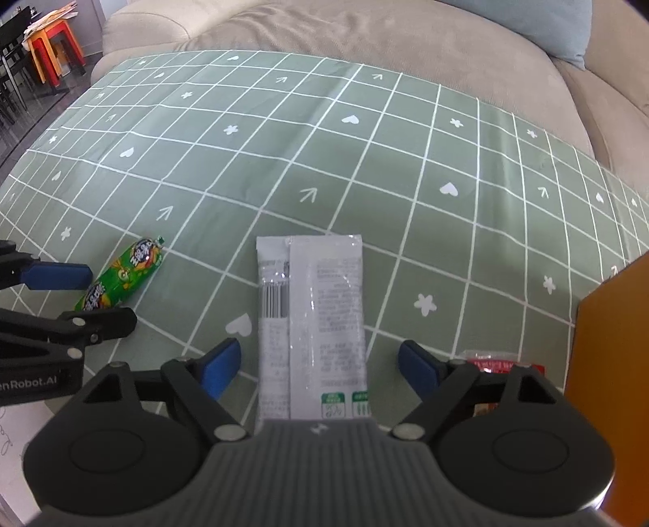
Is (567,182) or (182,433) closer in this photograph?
(182,433)

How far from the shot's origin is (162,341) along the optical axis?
15.9 cm

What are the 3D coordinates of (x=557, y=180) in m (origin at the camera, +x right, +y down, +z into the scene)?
(0.235, -0.092, 0.225)

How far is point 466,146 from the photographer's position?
235mm

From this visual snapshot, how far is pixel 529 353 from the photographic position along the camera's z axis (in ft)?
0.511

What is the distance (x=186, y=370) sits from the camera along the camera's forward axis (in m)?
0.084

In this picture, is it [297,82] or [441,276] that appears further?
[297,82]

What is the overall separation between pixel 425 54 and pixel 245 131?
29.7cm

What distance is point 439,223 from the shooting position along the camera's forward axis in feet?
0.642

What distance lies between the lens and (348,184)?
0.209m

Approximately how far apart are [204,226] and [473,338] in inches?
7.32

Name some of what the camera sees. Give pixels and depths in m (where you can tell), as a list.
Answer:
- small red snack packet (491, 363): 0.151 m
- grey-white snack packet (312, 324): 0.159 m
- orange box (609, 357)

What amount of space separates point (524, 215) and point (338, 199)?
0.152 metres

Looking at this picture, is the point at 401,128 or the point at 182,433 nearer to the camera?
the point at 182,433

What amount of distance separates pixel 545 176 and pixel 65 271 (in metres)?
0.406

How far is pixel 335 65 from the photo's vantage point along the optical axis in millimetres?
295

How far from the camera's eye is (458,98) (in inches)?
10.74

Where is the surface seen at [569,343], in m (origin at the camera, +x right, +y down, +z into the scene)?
(0.175, 0.049, 0.157)
